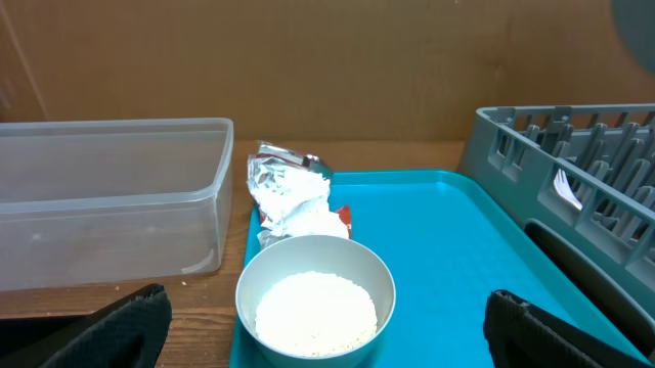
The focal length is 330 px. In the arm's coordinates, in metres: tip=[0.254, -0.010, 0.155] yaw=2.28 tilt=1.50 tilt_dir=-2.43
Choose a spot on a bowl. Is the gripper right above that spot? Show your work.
Bowl: pixel (321, 254)
Where the gripper would land: below the picture
Gap right in the picture ≈ -0.001 m
Gap up in the picture ≈ 0.165 m
Picture right, in the arm's axes = (cos(yaw), sin(yaw)) = (cos(2.28), sin(2.28)) = (-0.651, 0.759)
Picture up, in the arm's axes = (-sin(yaw), cos(yaw)) = (-0.759, -0.651)
Move = gap right × picture right + gap up × picture up = -0.001 × (-0.651, 0.759) + 0.165 × (-0.759, -0.651) = (-0.125, -0.108) m
New position = tip + move = (0.254, -0.010) + (-0.125, -0.108) = (0.129, -0.118) m
Length of the move = √((-0.125)² + (-0.108)²) = 0.165 m
Lined up (within 0.02 m)? 0.165 ≥ 0.02, so no
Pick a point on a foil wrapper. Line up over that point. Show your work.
Foil wrapper: pixel (290, 175)
Where the gripper would land: below the picture
Gap right in the picture ≈ -0.041 m
Gap up in the picture ≈ 0.278 m
Picture right, in the arm's axes = (cos(yaw), sin(yaw)) = (cos(2.28), sin(2.28)) = (-0.651, 0.759)
Picture up, in the arm's axes = (-sin(yaw), cos(yaw)) = (-0.759, -0.651)
Move = gap right × picture right + gap up × picture up = -0.041 × (-0.651, 0.759) + 0.278 × (-0.759, -0.651) = (-0.184, -0.212) m
New position = tip + move = (0.254, -0.010) + (-0.184, -0.212) = (0.070, -0.222) m
Length of the move = √((-0.184)² + (-0.212)²) = 0.281 m
Lined up to begin with (within 0.02 m)? 0.281 ≥ 0.02, so no
